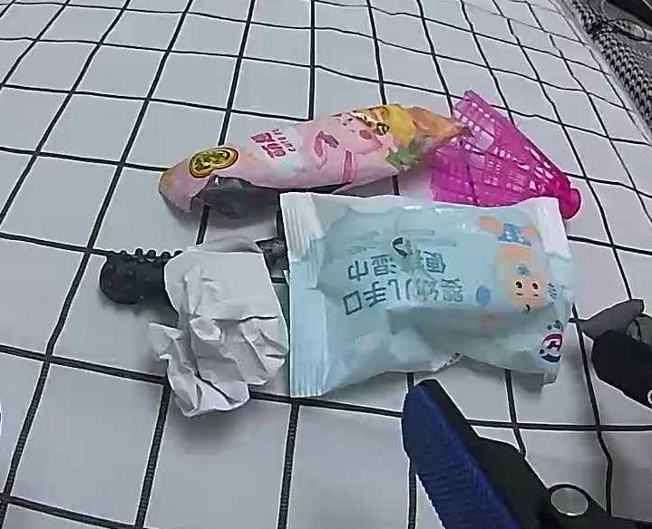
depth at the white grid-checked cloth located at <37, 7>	28.5 cm
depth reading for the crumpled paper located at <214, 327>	14.3 cm
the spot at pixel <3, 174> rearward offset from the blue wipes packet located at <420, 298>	3.4 cm
